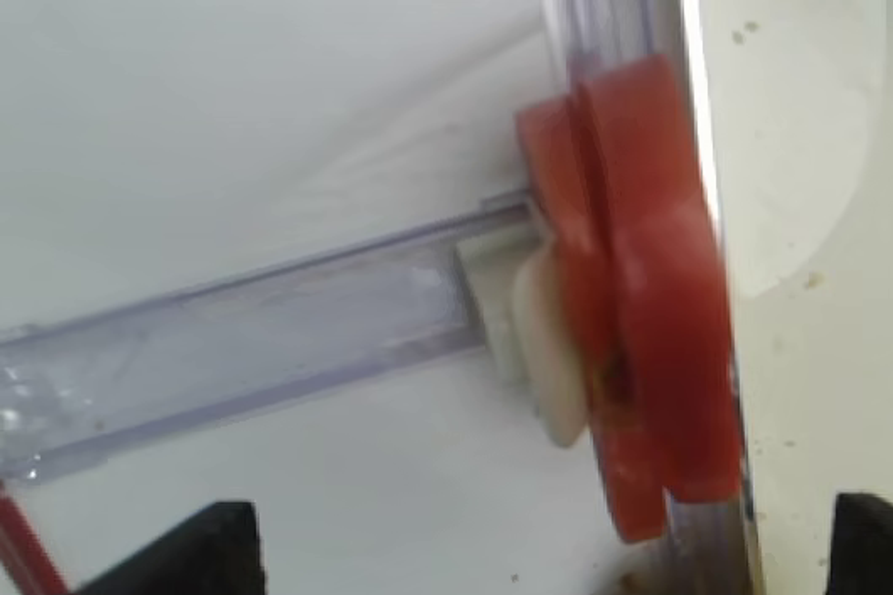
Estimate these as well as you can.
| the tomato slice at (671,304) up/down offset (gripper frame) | up: 0.031 metres |
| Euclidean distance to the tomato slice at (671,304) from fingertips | 0.043 metres |
